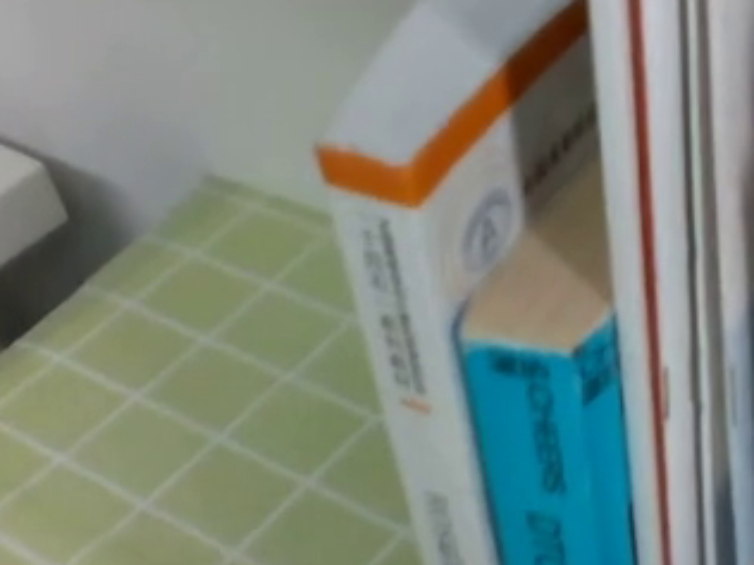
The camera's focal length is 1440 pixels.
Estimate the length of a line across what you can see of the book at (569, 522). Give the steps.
Actual size: about 2.6 cm
Edge pixels: (496, 529), (629, 517)
Size in the image = sqrt((629 - 496)^2 + (529 - 517)^2) = 134 px
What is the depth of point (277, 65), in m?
0.669
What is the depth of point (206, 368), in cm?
64.3
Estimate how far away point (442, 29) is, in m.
0.244
